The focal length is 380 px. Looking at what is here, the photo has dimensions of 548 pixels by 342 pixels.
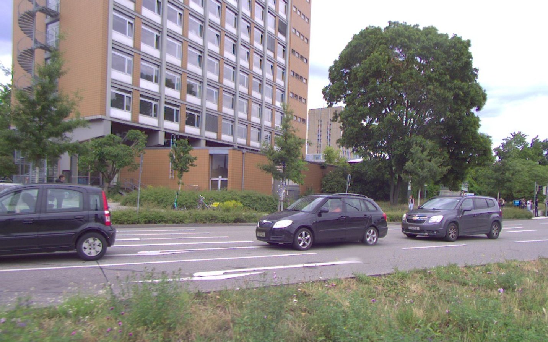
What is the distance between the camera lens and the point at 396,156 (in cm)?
3761

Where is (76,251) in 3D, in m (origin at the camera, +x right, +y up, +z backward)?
(-3.96, -1.54, -7.30)

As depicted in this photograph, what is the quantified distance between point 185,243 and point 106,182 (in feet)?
92.6

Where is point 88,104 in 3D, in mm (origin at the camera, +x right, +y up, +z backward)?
(-17745, 6109, -35898)

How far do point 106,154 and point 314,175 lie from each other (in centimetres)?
2395

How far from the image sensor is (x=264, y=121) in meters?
60.6

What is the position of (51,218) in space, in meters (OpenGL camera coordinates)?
(-4.23, -0.86, -6.97)

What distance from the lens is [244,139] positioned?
2206 inches

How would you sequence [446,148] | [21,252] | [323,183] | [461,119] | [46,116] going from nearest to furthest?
[21,252]
[46,116]
[461,119]
[446,148]
[323,183]

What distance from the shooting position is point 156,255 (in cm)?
770

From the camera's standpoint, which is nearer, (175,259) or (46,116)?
(175,259)

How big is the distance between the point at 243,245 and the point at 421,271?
15.6 feet

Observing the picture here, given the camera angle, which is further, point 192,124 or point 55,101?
point 192,124

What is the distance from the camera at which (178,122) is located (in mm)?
44409

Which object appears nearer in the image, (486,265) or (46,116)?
(486,265)

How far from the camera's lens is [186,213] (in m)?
17.3

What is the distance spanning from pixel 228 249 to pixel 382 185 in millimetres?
43299

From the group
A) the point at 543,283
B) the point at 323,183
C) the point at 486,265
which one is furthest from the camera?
the point at 323,183

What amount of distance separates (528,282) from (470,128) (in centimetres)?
3469

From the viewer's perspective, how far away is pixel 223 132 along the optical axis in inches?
2039

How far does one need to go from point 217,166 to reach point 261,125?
961 inches

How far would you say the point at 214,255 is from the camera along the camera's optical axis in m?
7.94

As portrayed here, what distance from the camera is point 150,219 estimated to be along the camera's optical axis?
54.2ft
